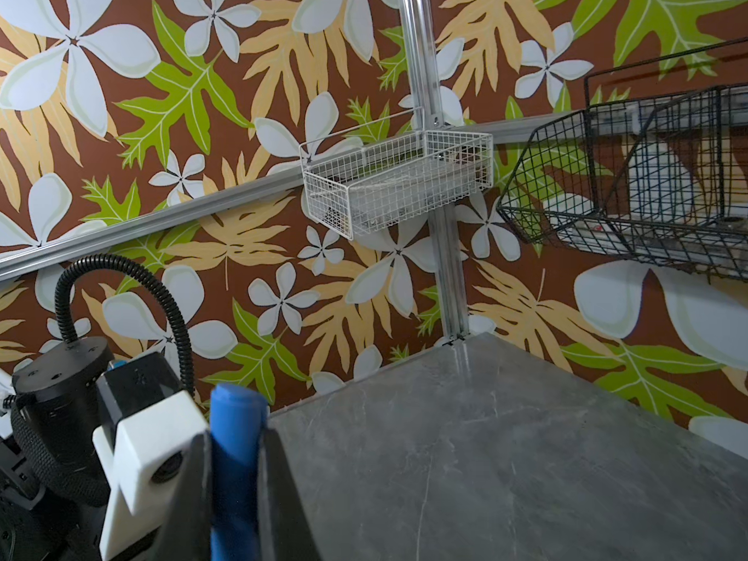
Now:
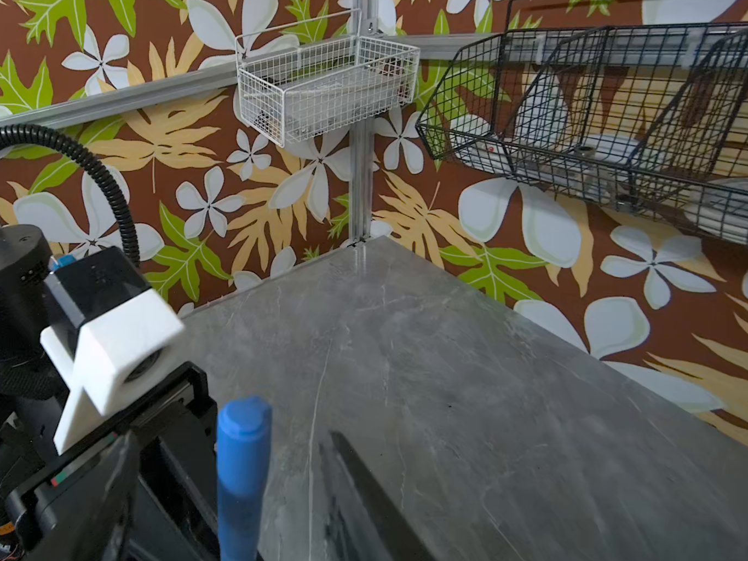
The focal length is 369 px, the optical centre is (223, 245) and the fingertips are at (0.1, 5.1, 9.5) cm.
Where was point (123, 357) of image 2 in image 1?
[149, 453]
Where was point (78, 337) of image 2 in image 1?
[115, 434]
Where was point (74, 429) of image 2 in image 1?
[116, 535]
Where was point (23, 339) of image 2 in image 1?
[83, 443]
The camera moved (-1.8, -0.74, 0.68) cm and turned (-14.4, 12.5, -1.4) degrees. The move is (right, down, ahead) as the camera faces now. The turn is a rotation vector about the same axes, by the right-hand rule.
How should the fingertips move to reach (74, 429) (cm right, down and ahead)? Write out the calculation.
Same point in image 1: (116, 535)
Lens distortion: small
With the camera's turn undone = (116, 535) rotated by (14.4, -12.5, 1.4) degrees = (39, 421)
Disparity in x = 39 - 74 = -35 px
Pixels from centre = 39 - 223 = -184 px
Depth = (focal length * move right - pixels from centre * move ahead) / disparity = (369 * (-1.8) - (-184) * 0.68) / (-35) = (-664.2 - (-125.12)) / (-35) = -539.08 / (-35) = 15.4 cm
Right of the camera ≈ -6.3 cm
Down from the camera ≈ 7.2 cm
Offset = (right, down, depth) - fingertips = (-6.3, 7.2, 15.4) - (0.1, 5.1, 9.5) = (-6.4, 2.1, 5.9) cm
Would closing now pinch that exact spot? no
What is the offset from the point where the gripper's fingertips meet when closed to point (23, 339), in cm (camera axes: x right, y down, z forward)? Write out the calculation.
Same point in image 1: (83, 443)
Lens distortion: small
With the camera's turn undone = (83, 443) rotated by (14.4, -12.5, 1.4) degrees = (-3, 346)
Disparity in x = -3 - 23 = -26 px
Pixels from centre = -3 - 223 = -226 px
Depth = (focal length * move right - pixels from centre * move ahead) / disparity = (369 * (-1.8) - (-226) * 0.68) / (-26) = (-664.2 - (-153.68)) / (-26) = -510.52 / (-26) = 19.6 cm
Right of the camera ≈ -10.7 cm
Down from the camera ≈ 4.6 cm
Offset = (right, down, depth) - fingertips = (-10.7, 4.6, 19.6) - (0.1, 5.1, 9.5) = (-10.8, -0.5, 10.1) cm
Would closing now pinch that exact spot? no
